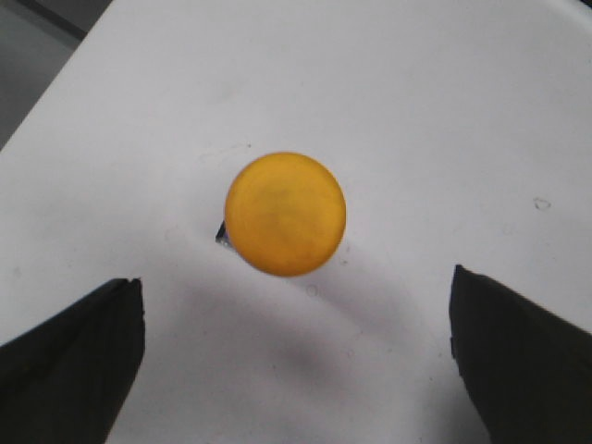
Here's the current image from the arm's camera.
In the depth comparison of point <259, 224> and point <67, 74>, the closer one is point <259, 224>.
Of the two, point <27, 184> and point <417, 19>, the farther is point <417, 19>.
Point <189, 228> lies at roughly 206 mm from the camera.
